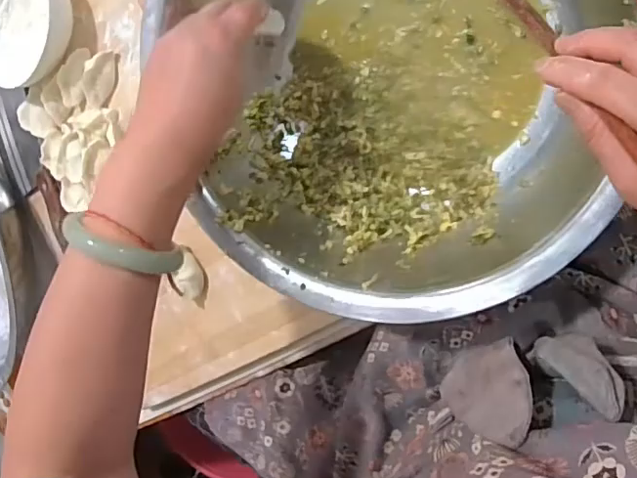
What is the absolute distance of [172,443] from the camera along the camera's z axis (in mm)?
1010

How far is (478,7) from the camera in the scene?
0.414m

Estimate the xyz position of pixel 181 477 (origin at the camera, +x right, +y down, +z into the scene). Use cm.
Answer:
(-24.4, 40.8, 95.8)

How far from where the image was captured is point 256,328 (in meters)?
0.563

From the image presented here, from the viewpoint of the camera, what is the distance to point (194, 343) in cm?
58.6

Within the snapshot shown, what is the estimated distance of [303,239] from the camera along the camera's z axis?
0.430 m

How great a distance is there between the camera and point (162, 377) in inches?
24.54

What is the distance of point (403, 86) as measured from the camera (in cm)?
44.5

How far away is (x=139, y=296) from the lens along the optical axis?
326mm

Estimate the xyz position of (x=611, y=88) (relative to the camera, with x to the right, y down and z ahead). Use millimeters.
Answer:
(126, -63, 232)

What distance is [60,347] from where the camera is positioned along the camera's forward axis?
28.8 cm

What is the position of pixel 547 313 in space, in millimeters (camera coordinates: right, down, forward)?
(172, 60, 433)
